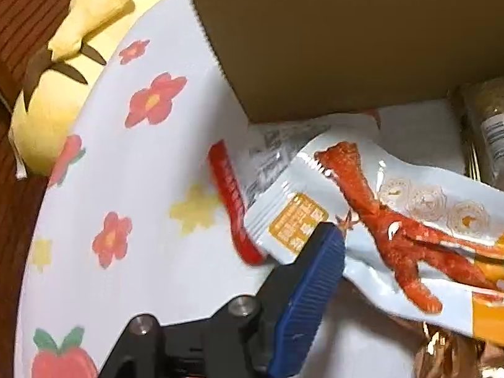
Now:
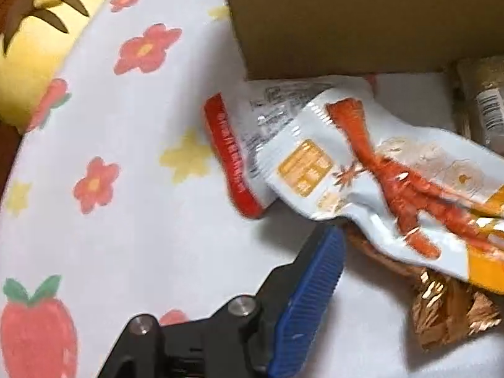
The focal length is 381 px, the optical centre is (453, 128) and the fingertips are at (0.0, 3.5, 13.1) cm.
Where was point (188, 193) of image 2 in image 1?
[195, 246]
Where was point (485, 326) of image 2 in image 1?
[497, 375]
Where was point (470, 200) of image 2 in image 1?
[475, 244]
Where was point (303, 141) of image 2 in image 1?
[294, 195]
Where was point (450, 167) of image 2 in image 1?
[451, 210]
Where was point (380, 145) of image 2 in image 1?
[378, 189]
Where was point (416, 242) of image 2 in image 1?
[416, 295]
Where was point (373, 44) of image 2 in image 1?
[371, 76]
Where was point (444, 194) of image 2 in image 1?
[445, 241]
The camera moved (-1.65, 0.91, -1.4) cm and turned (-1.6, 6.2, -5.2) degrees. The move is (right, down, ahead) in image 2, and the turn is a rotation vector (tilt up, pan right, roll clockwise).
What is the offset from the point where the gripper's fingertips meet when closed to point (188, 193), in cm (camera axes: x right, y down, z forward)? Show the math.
In image 1: (195, 246)
Lens distortion: too large to triangulate
Estimated depth ≈ 14.2 cm
Right of the camera ≈ -12.2 cm
Down from the camera ≈ 3.0 cm
From the fingertips = (right, down, depth) − fingertips = (-12.2, 3.0, 14.2) − (0.0, 3.5, 13.1) = (-12.2, -0.5, 1.1) cm
Between the fingers? no
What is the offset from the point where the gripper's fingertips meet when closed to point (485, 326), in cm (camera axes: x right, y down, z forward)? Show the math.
In image 1: (497, 375)
Lens distortion: large, but it mostly cancels out here
Corrected for the turn = (497, 375) rotated by (1.6, -6.2, 5.2) degrees = (434, 360)
Disparity in x = 434 − 485 = -51 px
Pixels from centre = 434 − 453 = -19 px
Depth = (focal length × move right − pixels from centre × move ahead) / disparity = (381 × (-1.65) − (-19) × (-1.4)) / (-51) = (-628.65 − 26.6) / (-51) = -655.25 / (-51) = 12.8 cm
Right of the camera ≈ 1.2 cm
Down from the camera ≈ 7.3 cm
From the fingertips = (right, down, depth) − fingertips = (1.2, 7.3, 12.8) − (0.0, 3.5, 13.1) = (1.2, 3.8, -0.3) cm
Between the fingers? no
